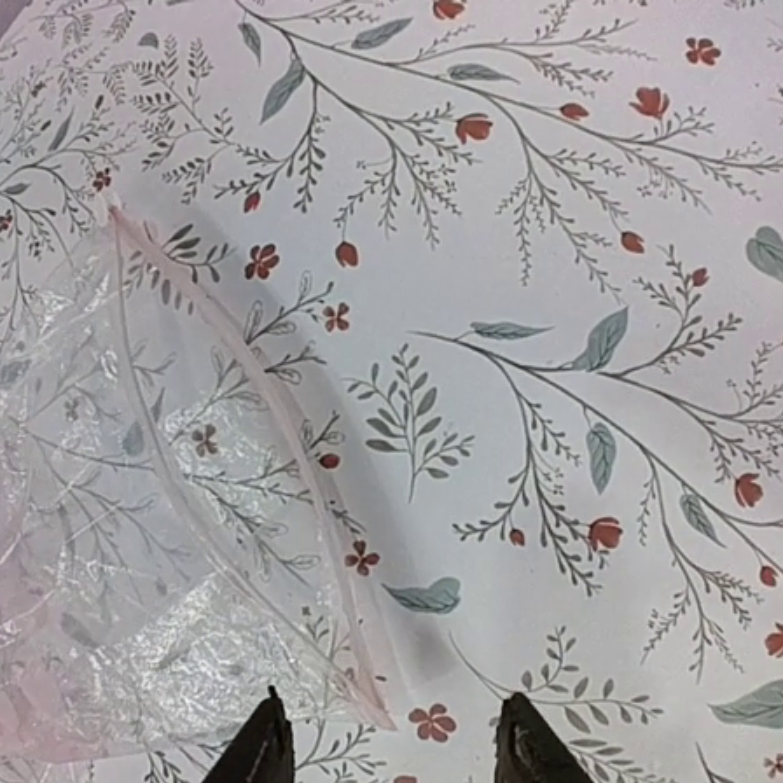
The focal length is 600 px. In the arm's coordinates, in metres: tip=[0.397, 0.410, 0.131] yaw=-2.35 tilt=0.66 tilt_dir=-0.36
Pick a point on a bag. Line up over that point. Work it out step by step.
Bag: pixel (84, 577)
Spot straight below the gripper: (488, 609)
Error right in the picture ≈ -0.191 m
Error up in the picture ≈ 0.003 m
Picture right, in the arm's axes = (cos(yaw), sin(yaw)) = (cos(-2.35), sin(-2.35)) = (-0.703, -0.711)
Picture up, in the arm's axes = (-sin(yaw), cos(yaw)) = (0.711, -0.703)
Move = error right × picture right + error up × picture up = -0.191 × (-0.703, -0.711) + 0.003 × (0.711, -0.703) = (0.136, 0.134) m
Goal = tip + move = (0.397, 0.410) + (0.136, 0.134) = (0.533, 0.544) m
Distance to move = √(0.136² + 0.134²) = 0.191 m
Lined up before moving (within 0.02 m)? 0.191 ≥ 0.02, so no
